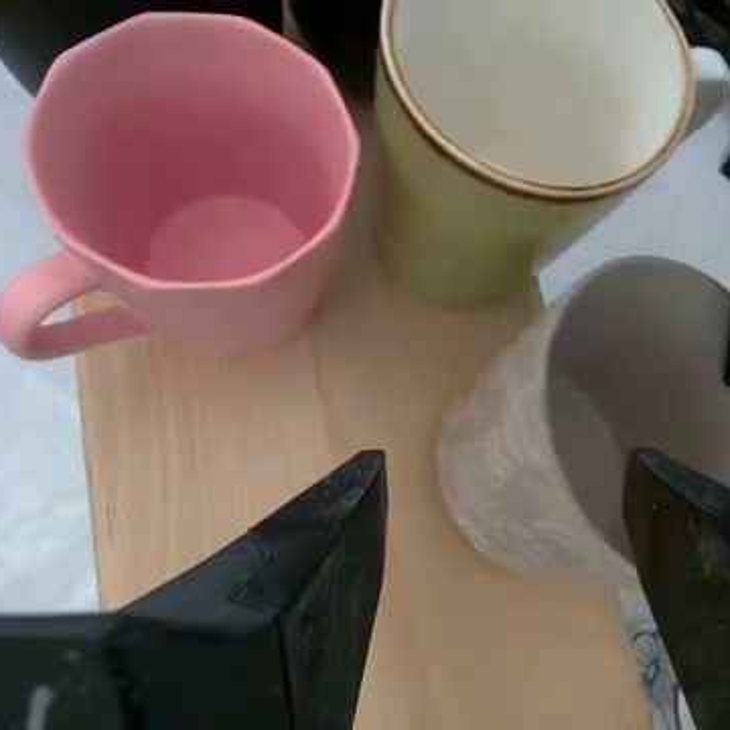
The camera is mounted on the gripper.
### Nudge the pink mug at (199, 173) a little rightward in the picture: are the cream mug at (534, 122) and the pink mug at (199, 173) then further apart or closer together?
closer together

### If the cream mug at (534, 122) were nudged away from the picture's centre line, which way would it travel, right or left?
right

